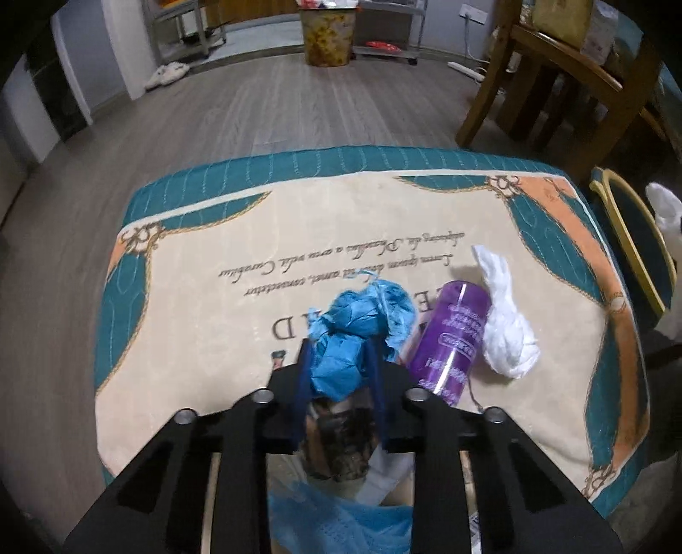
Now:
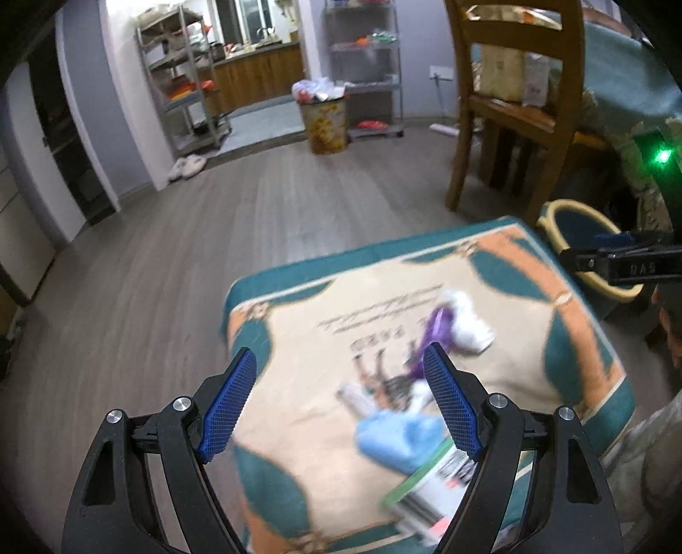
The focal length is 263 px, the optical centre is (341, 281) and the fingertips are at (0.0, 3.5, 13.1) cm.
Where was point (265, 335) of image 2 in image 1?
[140, 283]
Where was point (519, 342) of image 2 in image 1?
[565, 364]
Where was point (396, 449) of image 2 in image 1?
out of view
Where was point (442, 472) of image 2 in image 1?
out of view
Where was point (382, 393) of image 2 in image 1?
[317, 440]
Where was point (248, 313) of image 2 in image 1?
[130, 242]
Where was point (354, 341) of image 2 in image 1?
[283, 316]
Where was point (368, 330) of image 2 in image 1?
[314, 297]
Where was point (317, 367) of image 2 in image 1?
[205, 359]
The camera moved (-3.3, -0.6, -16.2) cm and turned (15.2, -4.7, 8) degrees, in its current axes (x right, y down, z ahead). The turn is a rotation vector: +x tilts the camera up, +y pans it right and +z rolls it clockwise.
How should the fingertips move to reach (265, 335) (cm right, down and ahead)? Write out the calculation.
In image 1: (140, 283)
Lens distortion: too large to triangulate
Estimated depth ≈ 31.5 cm
Right of the camera ≈ -9.6 cm
Down from the camera ≈ 6.8 cm
From the fingertips = (right, down, depth) − fingertips = (-9.6, 6.8, 31.5) − (0.0, 3.5, 13.1) = (-9.6, 3.3, 18.4) cm
Between the fingers? no
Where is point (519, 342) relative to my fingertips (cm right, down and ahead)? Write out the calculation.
In image 1: (565, 364)
Lens distortion: too large to triangulate
Estimated depth ≈ 26.7 cm
Right of the camera ≈ 22.2 cm
Down from the camera ≈ 7.6 cm
From the fingertips = (right, down, depth) − fingertips = (22.2, 7.6, 26.7) − (0.0, 3.5, 13.1) = (22.2, 4.1, 13.6) cm
Between the fingers? no
